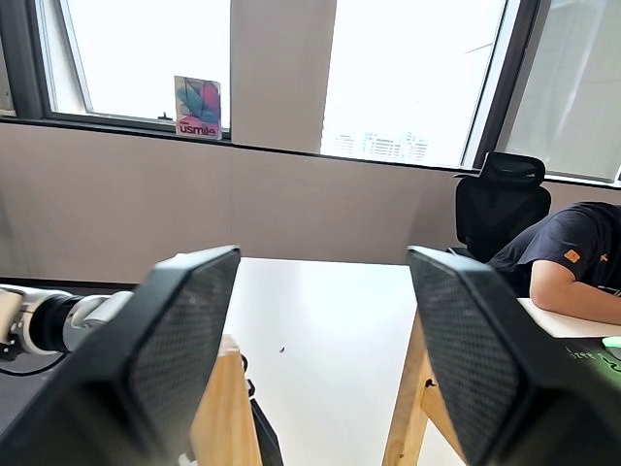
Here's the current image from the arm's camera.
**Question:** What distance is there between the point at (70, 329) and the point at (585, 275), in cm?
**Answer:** 112.8 cm

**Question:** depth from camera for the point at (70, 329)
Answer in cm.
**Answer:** 29.7 cm

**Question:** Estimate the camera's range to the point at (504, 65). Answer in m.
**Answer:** 1.649 m

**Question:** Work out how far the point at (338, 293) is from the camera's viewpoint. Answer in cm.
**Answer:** 70.0 cm

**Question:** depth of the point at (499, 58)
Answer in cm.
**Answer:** 165.9 cm

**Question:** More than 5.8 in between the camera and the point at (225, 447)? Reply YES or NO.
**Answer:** YES

